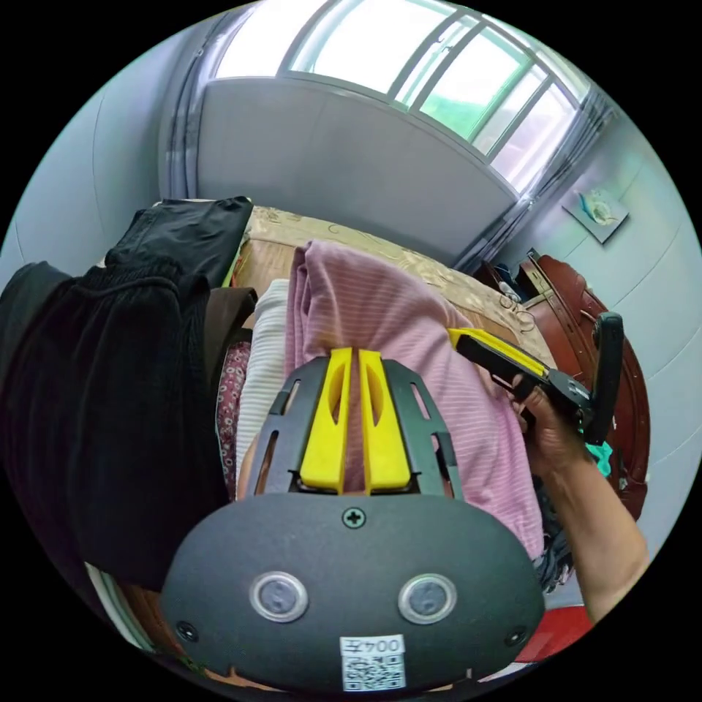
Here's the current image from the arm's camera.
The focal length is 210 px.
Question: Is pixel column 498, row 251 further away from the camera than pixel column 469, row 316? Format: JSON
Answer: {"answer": true}

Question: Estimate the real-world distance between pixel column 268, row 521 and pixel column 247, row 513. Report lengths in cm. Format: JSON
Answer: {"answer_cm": 0.7}

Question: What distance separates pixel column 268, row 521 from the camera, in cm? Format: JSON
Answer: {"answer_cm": 4.3}

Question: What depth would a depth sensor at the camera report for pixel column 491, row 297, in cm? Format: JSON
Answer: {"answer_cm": 124.3}

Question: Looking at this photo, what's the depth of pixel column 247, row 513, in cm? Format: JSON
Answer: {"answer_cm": 4.4}

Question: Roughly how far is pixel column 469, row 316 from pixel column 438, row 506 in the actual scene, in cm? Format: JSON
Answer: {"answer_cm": 117.0}

